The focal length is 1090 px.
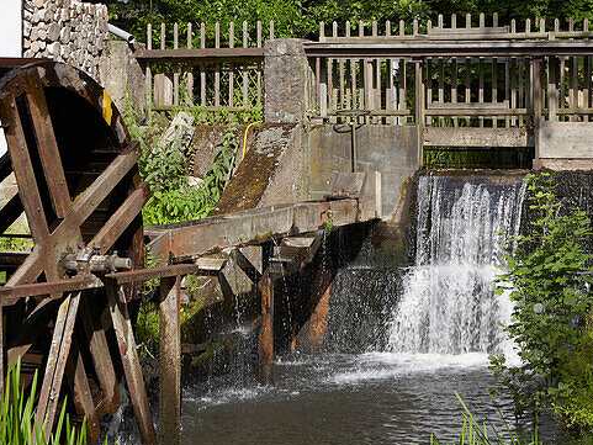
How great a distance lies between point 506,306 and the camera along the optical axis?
11.7m

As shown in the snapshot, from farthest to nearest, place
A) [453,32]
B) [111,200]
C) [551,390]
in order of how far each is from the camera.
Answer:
1. [453,32]
2. [111,200]
3. [551,390]

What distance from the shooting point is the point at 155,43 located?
20649mm

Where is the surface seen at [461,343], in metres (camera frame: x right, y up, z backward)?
(1.78, -1.30, -11.79)

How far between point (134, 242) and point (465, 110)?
747cm

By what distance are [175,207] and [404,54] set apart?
3.94 metres

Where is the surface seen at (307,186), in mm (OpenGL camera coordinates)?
(139, 445, -13470)

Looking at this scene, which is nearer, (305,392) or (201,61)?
(305,392)

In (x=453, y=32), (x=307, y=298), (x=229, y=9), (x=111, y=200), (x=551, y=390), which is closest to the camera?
(x=551, y=390)

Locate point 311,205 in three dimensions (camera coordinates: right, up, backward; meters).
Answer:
(0.15, 0.18, -11.17)

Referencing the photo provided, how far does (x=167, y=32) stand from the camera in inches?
809

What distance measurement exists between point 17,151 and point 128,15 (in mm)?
14064

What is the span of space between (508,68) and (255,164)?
13.5ft

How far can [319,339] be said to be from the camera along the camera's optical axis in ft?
41.2

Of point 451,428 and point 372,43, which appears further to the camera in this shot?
point 372,43

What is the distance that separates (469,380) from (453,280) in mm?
2219

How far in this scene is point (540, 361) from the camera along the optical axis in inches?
283

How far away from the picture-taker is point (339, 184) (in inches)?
525

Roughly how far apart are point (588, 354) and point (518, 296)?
605mm

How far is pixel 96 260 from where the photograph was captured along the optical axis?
750 cm

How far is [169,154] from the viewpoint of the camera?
13950mm

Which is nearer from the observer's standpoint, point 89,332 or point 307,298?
point 89,332

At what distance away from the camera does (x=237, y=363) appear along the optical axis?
11.0 meters
